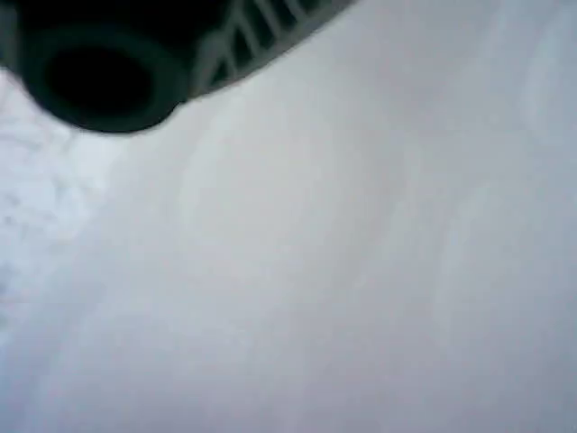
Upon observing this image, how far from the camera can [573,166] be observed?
223mm

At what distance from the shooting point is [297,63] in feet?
0.690

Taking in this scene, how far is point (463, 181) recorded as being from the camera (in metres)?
0.226

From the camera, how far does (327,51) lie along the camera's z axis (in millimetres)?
209

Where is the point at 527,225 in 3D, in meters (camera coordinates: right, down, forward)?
(0.138, 0.009, 0.232)

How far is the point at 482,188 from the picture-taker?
0.227m

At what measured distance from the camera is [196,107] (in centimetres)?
21.7

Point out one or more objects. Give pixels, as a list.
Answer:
- short black tubular sleeve (95, 81)

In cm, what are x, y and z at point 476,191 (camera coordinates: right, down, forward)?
(10.7, -1.0, 22.7)

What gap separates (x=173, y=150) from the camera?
22.2cm

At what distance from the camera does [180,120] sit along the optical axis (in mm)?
218
